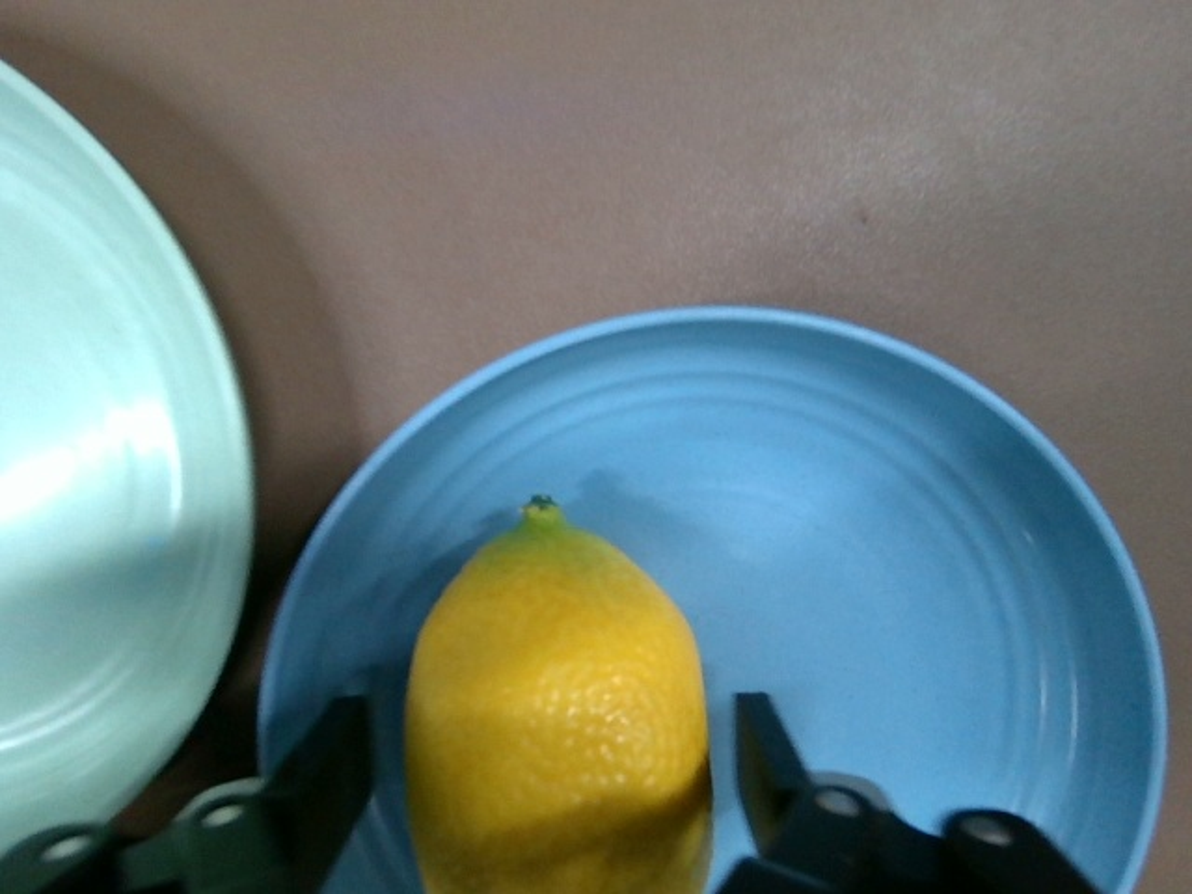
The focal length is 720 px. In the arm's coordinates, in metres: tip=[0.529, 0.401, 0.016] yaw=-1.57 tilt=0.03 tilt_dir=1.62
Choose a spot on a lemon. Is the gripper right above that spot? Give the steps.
Lemon: at (555, 716)
Going straight down, the gripper lands at: (553, 712)
Error right in the image: about 0.005 m
Error up in the image: about 0.022 m
Image right, in the arm's axes = (cos(yaw), sin(yaw)) = (cos(-1.57), sin(-1.57)) = (0.001, -1.000)
Image up, in the arm's axes = (-sin(yaw), cos(yaw)) = (1.000, 0.001)
Move = error right * image right + error up * image up = 0.005 * (0.001, -1.000) + 0.022 * (1.000, 0.001) = (0.022, -0.005) m
New position = tip + move = (0.529, 0.401) + (0.022, -0.005) = (0.551, 0.396) m
Distance to move = sqrt(0.022^2 + (-0.005)^2) = 0.023 m
Lined up (within 0.02 m)? 0.023 >= 0.02, so no
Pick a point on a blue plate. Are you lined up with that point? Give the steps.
Blue plate: at (883, 557)
Going straight down, the gripper lands at: (553, 712)
Error right in the image: about 0.074 m
Error up in the image: about 0.035 m
Image right, in the arm's axes = (cos(yaw), sin(yaw)) = (cos(-1.57), sin(-1.57)) = (0.001, -1.000)
Image up, in the arm's axes = (-sin(yaw), cos(yaw)) = (1.000, 0.001)
Move = error right * image right + error up * image up = 0.074 * (0.001, -1.000) + 0.035 * (1.000, 0.001) = (0.035, -0.074) m
New position = tip + move = (0.529, 0.401) + (0.035, -0.074) = (0.564, 0.327) m
Distance to move = sqrt(0.035^2 + (-0.074)^2) = 0.082 m
Lined up (within 0.02 m)? 0.082 >= 0.02, so no
